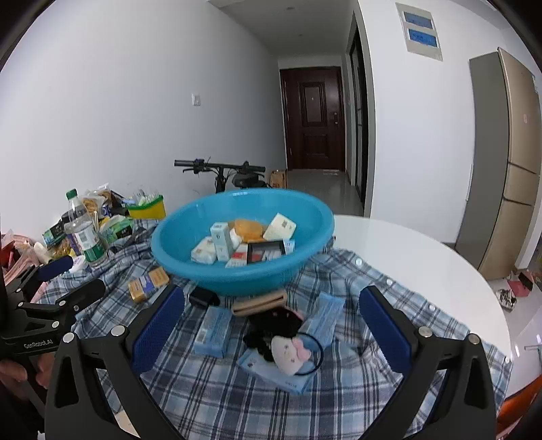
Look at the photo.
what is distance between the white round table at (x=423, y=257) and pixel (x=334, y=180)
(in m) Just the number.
3.344
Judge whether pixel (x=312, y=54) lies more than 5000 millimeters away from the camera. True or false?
False
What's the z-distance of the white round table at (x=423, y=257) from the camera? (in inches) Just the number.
14.6
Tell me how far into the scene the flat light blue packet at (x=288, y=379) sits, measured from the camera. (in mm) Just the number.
181
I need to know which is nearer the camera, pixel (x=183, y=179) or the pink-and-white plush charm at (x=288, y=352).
pink-and-white plush charm at (x=288, y=352)
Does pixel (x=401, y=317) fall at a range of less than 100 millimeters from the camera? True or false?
True
